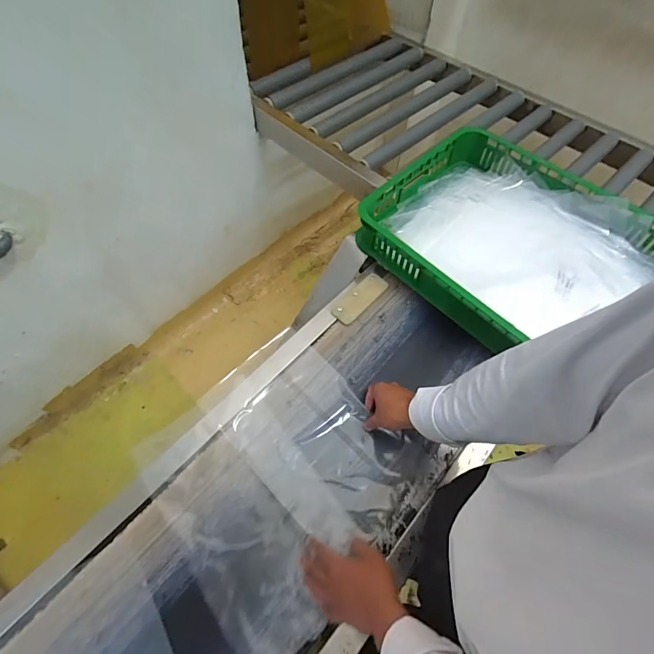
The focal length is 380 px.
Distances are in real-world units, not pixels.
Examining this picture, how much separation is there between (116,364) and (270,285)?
0.665 metres

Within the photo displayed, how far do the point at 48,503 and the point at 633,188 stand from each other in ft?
6.140

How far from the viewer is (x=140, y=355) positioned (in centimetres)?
142.2

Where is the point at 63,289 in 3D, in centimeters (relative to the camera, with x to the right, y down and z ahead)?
(-75.2, -10.8, 108.5)

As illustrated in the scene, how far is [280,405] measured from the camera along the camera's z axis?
682 millimetres

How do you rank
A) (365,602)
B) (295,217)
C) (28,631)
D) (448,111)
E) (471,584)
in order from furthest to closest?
(295,217) → (448,111) → (28,631) → (365,602) → (471,584)

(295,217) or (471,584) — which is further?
(295,217)

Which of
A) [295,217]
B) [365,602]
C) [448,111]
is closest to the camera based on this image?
[365,602]

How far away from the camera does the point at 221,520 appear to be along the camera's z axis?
0.587 metres

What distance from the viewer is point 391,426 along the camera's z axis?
576 millimetres

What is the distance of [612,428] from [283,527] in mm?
479

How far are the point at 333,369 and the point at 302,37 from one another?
1324mm

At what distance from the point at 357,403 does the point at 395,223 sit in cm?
42.7

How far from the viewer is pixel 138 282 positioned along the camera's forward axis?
1.264 metres

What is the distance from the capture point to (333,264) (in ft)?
2.867

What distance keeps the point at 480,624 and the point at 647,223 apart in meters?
0.780

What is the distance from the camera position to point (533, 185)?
844 mm

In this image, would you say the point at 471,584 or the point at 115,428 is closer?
the point at 471,584

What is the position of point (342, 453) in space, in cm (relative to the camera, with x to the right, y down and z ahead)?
(2.6, 21.5, 64.7)

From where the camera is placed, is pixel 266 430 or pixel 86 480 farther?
pixel 86 480

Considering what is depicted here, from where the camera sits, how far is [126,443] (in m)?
1.301

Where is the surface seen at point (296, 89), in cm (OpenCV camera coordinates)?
(-8.9, -70.7, 112.9)

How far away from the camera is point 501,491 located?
38.0cm
